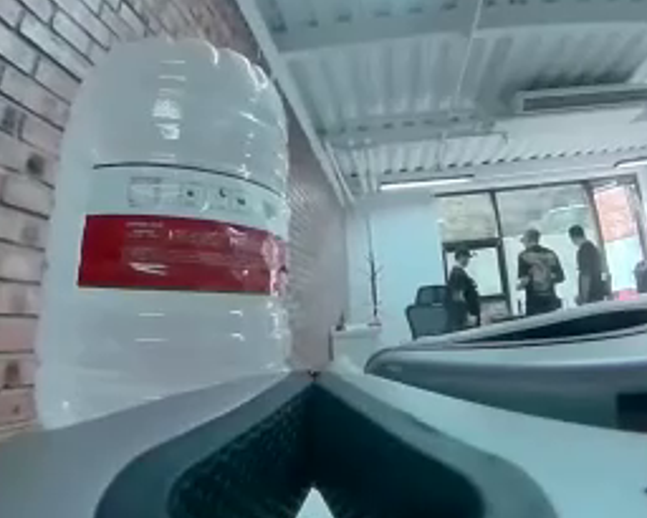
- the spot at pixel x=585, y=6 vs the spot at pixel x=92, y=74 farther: The spot at pixel x=585, y=6
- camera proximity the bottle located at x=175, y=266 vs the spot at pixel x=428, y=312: The bottle located at x=175, y=266
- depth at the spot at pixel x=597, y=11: 190 cm
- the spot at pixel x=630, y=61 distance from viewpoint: 254 cm
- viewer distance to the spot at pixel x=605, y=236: 416 cm
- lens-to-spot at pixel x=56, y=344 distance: 26 cm
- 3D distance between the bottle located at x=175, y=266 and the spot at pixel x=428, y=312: 302 cm
